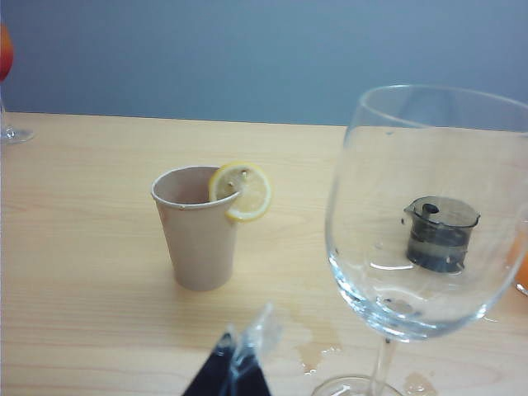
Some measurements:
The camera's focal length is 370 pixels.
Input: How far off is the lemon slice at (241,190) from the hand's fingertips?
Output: Distance is 20.7 cm.
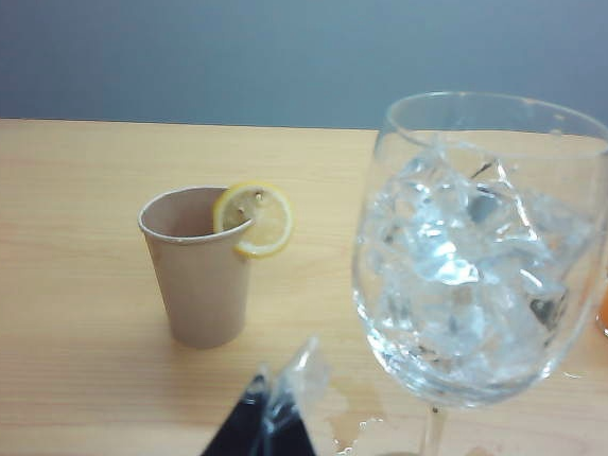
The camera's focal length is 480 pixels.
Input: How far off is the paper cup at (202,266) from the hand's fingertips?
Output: Distance is 20.4 cm.
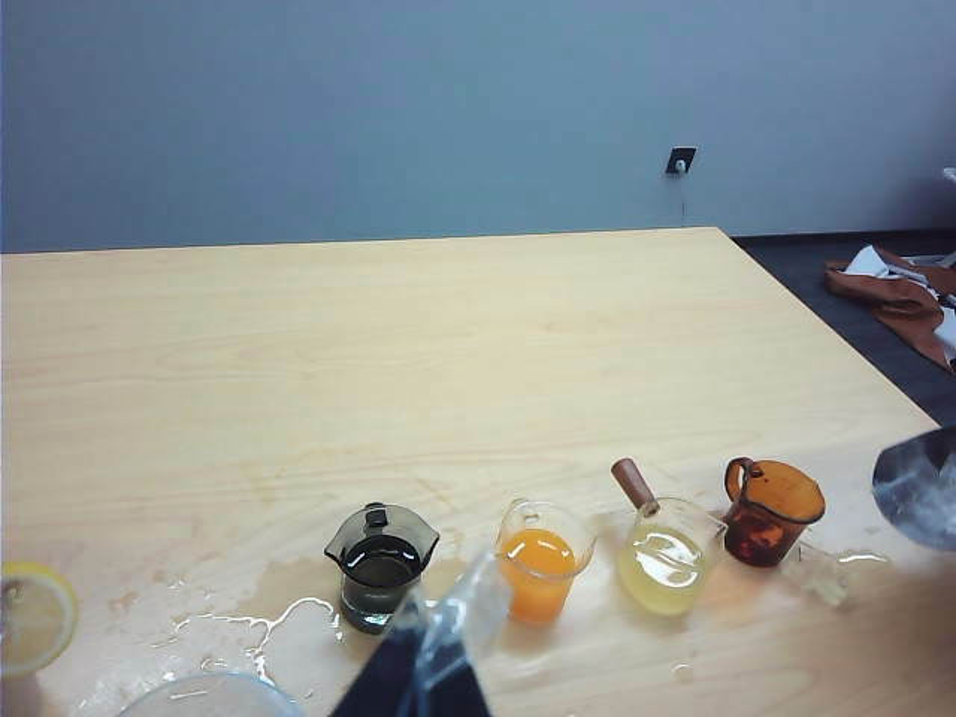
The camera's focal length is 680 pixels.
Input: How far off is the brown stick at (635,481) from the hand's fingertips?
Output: Distance is 42.5 cm.
